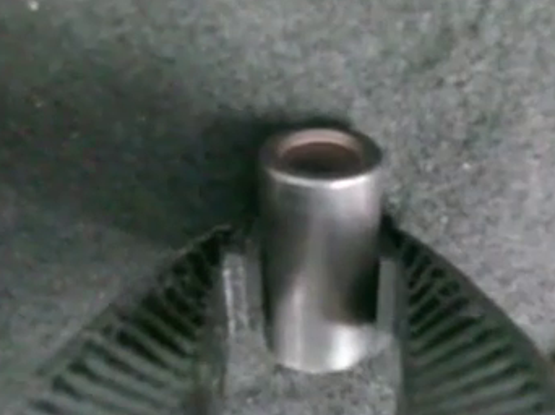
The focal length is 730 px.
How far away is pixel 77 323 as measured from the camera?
0.442 ft

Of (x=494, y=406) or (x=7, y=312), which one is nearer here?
(x=494, y=406)

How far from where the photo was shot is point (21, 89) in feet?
0.356

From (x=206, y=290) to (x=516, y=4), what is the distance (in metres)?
0.060

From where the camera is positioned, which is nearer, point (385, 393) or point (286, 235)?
point (286, 235)

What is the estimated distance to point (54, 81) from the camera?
0.107 meters

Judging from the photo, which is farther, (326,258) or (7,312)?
(7,312)

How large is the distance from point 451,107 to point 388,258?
26 mm

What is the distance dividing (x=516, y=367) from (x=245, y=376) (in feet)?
0.199

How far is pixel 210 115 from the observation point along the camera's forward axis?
4.27 inches

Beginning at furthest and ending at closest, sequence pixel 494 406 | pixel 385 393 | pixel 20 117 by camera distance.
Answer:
pixel 385 393 > pixel 20 117 > pixel 494 406

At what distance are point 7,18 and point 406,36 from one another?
2.18 inches

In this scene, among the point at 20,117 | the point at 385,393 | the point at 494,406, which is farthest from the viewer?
the point at 385,393

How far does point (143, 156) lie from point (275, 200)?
2.2 cm

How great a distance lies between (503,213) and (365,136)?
2.5 centimetres

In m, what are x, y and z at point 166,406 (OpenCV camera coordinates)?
(-0.013, 0.024, 0.094)

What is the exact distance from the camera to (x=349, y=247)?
109mm

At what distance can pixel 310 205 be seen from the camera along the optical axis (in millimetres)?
106

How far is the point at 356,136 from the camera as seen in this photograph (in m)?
0.109

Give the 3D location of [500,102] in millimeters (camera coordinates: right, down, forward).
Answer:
(32, -15, 103)

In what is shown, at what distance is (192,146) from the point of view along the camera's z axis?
11.2 cm

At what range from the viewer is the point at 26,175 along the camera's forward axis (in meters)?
0.117

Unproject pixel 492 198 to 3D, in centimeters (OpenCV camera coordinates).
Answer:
(3.3, -0.1, 11.2)
